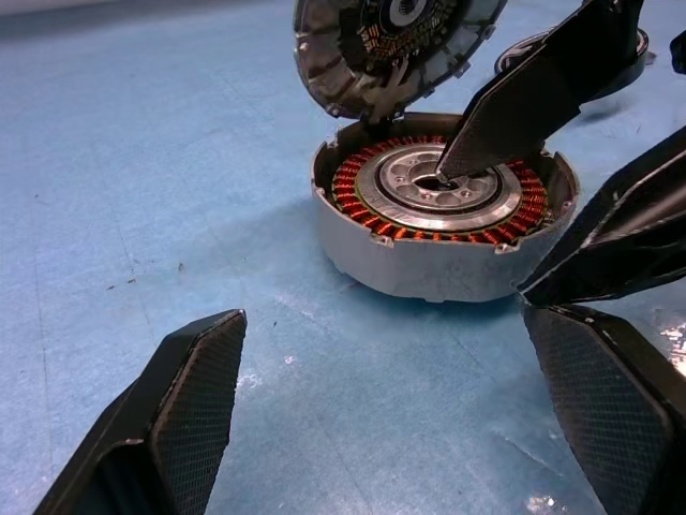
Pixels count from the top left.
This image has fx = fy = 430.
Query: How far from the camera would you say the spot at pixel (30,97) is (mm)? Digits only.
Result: 277
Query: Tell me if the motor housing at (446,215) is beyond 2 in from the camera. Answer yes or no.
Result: yes
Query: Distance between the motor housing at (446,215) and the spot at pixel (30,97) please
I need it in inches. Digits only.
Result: 11.6
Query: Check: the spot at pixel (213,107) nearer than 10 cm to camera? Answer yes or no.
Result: no
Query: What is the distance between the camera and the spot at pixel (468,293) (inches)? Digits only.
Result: 5.1
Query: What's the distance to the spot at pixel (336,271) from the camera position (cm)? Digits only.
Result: 16.0
